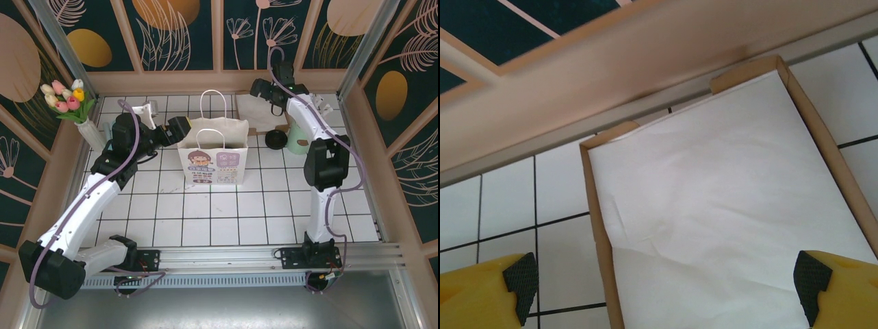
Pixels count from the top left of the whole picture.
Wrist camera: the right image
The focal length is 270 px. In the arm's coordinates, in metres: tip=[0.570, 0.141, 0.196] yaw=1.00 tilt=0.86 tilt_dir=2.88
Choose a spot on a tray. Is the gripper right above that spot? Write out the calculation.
Tray: at (598, 227)
Where the gripper would land: (724, 264)
Error right in the image ≈ -0.112 m
Error up in the image ≈ 0.035 m
Image right, in the arm's axes = (cos(yaw), sin(yaw)) = (cos(1.00), sin(1.00)) = (0.540, 0.841)
Image up, in the arm's axes = (-sin(yaw), cos(yaw)) = (-0.841, 0.540)
Move = error right · image right + error up · image up = -0.112 · (0.540, 0.841) + 0.035 · (-0.841, 0.540) = (-0.090, -0.075) m
Goal = tip + move = (0.570, 0.141) + (-0.090, -0.075) = (0.480, 0.066) m
Length of the move = √((-0.090)² + (-0.075)²) = 0.117 m
Lined up (within 0.02 m)? 0.117 ≥ 0.02, so no
